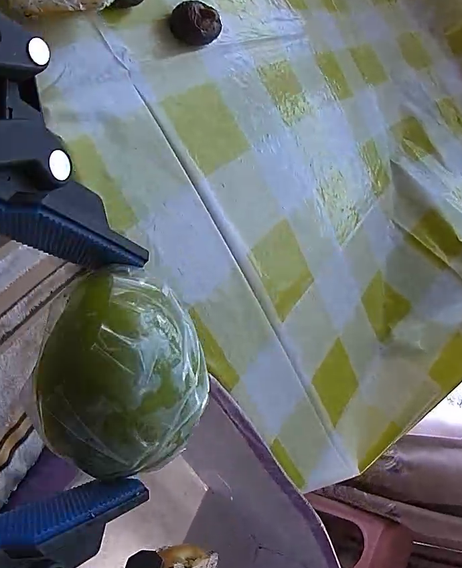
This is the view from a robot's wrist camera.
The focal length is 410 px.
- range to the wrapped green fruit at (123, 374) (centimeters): 8.9
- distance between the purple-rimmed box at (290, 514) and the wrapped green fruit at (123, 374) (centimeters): 28.9
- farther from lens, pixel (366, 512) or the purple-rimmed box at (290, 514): pixel (366, 512)
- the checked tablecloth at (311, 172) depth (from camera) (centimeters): 33.7
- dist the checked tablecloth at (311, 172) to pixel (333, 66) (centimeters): 16.6
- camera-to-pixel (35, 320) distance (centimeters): 17.5
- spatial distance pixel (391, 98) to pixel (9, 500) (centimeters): 57.6
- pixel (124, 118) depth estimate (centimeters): 21.3
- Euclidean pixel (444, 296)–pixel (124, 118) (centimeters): 35.2
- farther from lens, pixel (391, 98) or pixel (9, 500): pixel (391, 98)
